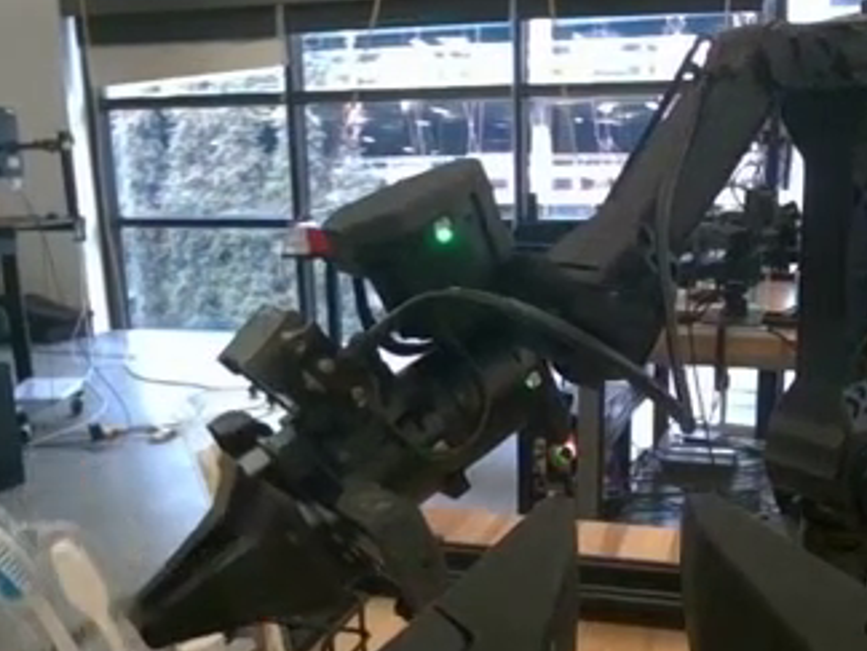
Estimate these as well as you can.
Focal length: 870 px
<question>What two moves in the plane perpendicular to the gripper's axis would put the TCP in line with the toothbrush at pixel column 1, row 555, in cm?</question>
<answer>left by 22.8 centimetres; down by 12.4 centimetres</answer>
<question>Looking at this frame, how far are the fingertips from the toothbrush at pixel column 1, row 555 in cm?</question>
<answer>~32.4 centimetres</answer>
